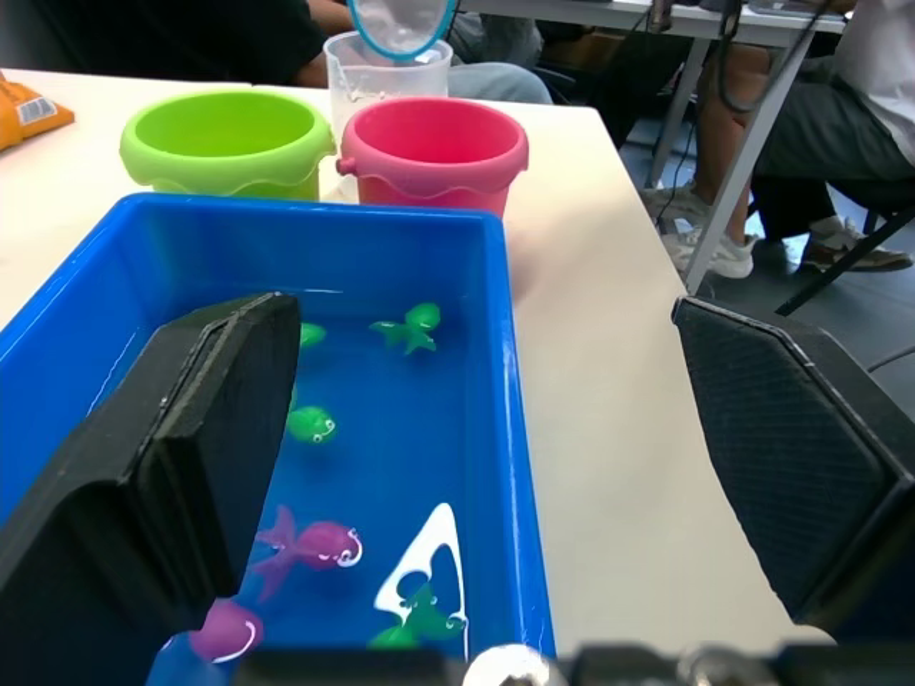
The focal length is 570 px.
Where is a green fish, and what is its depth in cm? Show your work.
Location: (423, 317)
Edge pixels: (381, 332), (436, 326)
Size in pixels = √((436 - 381)² + (332 - 326)²) = 55 px
True size ≈ 3.2 cm
Depth = focal length · true size / size in pixels = 570 · 3.2 / 55 = 33.2 cm
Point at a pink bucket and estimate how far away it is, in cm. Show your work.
Location: (408, 172)
Edge pixels: (340, 145), (527, 161)
Size in pixels = √((527 - 340)² + (161 - 145)²) = 188 px
True size ≈ 11.3 cm
Depth = focal length · true size / size in pixels = 570 · 11.3 / 188 = 34.3 cm
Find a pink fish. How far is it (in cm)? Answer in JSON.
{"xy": [329, 543], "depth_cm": 21.1}
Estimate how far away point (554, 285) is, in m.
0.398
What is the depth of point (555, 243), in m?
0.440
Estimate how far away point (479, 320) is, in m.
0.269
